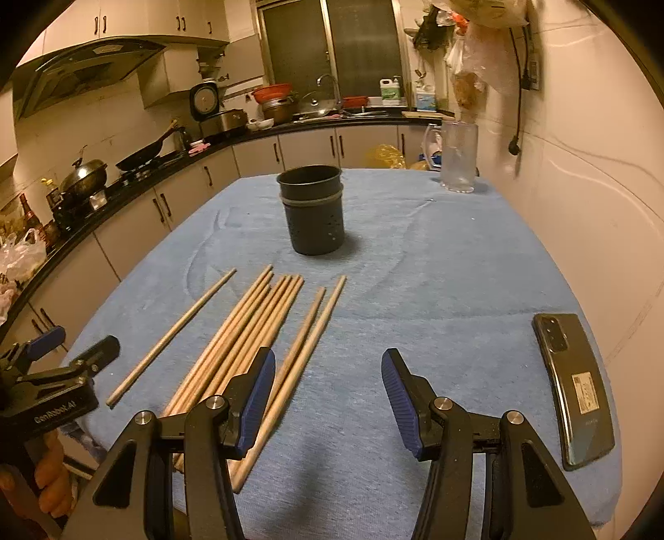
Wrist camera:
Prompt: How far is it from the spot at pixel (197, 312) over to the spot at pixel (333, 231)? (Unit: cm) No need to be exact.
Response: 19 cm.

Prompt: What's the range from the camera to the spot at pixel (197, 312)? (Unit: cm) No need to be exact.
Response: 27 cm.

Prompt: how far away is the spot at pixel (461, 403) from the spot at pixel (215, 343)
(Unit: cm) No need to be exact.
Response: 22 cm.

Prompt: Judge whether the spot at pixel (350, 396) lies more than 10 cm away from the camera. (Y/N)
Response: Y.

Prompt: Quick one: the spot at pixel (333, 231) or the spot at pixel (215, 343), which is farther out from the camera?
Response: The spot at pixel (333, 231).

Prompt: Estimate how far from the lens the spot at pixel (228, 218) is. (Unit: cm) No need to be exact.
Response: 46 cm.

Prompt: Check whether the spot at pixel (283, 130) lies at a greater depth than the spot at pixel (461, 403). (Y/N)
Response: Y.

